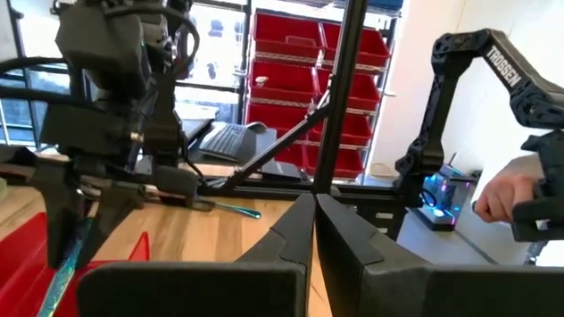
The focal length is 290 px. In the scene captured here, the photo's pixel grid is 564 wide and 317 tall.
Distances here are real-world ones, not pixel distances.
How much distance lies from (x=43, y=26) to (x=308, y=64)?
2374 mm

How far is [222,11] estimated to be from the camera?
9.415ft

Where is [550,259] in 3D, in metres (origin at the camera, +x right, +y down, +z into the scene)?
(1.841, 0.692, 1.941)

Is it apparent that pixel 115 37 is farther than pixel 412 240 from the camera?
No

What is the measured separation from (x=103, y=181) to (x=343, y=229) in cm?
25.9

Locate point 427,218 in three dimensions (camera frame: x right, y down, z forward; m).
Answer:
(1.143, 0.468, 2.235)

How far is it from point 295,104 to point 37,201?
2051mm

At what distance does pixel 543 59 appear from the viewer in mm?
2281

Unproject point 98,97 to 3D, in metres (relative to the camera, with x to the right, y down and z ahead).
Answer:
(-0.177, -0.059, 0.279)

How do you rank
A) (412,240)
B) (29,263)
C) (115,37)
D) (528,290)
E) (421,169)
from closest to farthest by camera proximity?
(528,290) → (115,37) → (29,263) → (421,169) → (412,240)

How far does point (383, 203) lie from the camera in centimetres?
69.9

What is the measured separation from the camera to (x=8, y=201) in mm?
530

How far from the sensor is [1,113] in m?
2.725

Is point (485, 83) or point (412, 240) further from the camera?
point (485, 83)

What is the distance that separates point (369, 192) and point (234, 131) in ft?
2.681

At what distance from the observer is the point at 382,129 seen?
284.9cm

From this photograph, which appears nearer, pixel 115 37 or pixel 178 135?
pixel 115 37

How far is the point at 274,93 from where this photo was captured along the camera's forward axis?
2.378 meters

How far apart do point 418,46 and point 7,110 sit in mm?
3873

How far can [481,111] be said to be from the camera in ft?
8.694

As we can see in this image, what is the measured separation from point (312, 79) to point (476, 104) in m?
1.604

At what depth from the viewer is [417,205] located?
28.50 inches

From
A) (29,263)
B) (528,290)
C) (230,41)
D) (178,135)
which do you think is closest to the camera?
(528,290)
